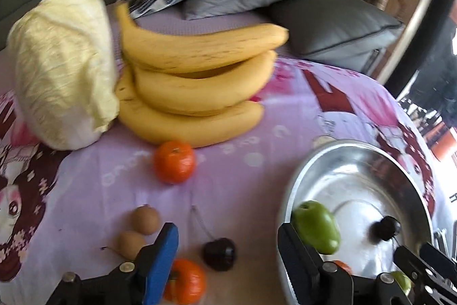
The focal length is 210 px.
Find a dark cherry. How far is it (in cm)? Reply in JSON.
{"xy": [219, 253], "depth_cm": 15.3}
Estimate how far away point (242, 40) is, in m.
0.172
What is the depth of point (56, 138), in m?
0.154
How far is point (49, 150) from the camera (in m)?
0.189
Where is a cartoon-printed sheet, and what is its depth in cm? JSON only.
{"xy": [67, 218], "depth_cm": 15.8}
